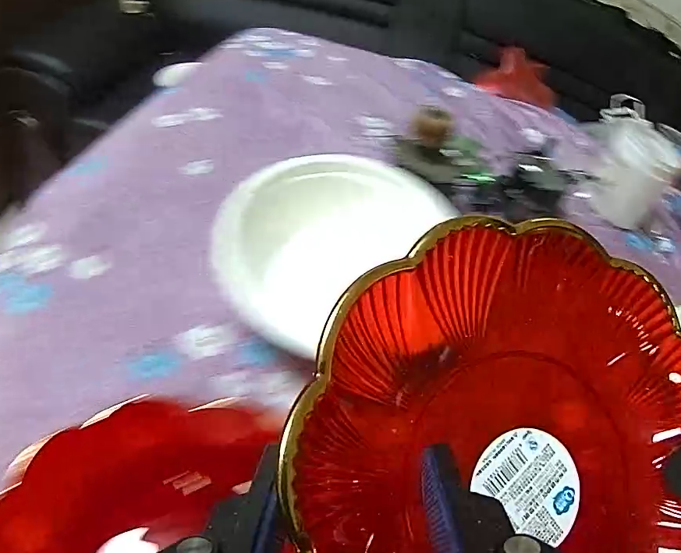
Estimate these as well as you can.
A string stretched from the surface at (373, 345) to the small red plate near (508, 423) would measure 5.5 cm.
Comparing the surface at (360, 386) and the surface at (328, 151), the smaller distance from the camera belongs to the surface at (360, 386).
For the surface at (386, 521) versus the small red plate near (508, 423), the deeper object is the small red plate near (508, 423).
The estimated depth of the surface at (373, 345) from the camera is 12.6 cm.
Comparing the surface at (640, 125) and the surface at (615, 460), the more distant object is the surface at (640, 125).
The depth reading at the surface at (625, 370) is 15.4 cm.
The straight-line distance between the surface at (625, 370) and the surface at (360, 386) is 10.6 cm.
